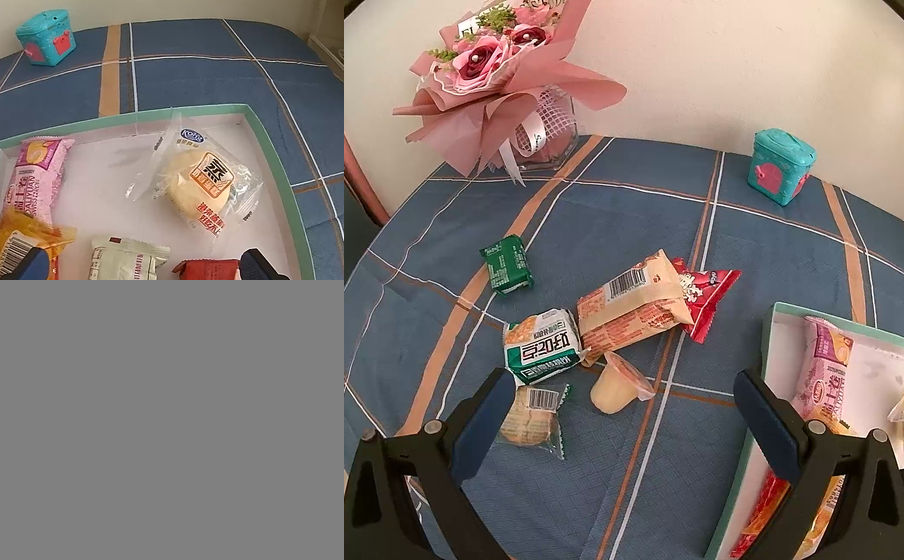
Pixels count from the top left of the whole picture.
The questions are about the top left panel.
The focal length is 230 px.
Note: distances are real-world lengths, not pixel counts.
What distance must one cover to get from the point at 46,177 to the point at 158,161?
0.328 feet

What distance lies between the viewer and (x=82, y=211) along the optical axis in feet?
0.619

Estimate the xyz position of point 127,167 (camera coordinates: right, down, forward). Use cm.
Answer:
(-4.3, 2.6, 21.9)

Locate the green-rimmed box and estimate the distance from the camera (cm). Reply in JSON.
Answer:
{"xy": [284, 180], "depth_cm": 18.6}

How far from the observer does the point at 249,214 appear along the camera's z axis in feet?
0.576

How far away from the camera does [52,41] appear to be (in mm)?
315

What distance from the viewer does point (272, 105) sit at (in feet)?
0.928

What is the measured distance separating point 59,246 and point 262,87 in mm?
307

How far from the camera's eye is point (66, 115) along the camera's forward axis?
26.4cm

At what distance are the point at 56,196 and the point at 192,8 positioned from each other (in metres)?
0.442

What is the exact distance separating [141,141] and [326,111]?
0.916ft

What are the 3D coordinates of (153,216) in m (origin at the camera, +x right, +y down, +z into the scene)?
(-0.015, 0.065, 0.189)

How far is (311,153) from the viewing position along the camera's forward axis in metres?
0.241

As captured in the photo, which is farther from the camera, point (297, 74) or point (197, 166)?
point (297, 74)

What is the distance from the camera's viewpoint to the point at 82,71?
1.046 ft

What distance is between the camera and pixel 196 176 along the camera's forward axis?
166 mm

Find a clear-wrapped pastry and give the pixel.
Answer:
[198,183]

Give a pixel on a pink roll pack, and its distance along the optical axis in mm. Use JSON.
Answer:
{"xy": [39, 176], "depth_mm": 173}

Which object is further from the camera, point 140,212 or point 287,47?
point 287,47

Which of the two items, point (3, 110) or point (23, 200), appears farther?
point (3, 110)

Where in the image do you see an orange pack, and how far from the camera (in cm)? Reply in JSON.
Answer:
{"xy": [37, 239], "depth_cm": 12.3}
